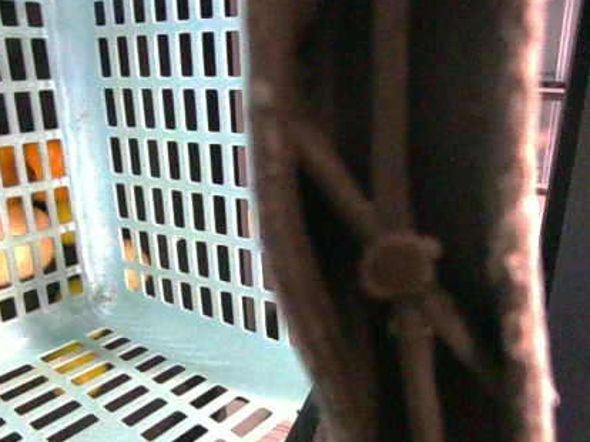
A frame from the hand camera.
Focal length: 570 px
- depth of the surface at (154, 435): 10.7 inches.
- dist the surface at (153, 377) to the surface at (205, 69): 6.5 inches.
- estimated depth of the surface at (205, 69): 11.0 inches.
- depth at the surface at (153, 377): 12.3 inches.
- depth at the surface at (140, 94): 12.2 inches.
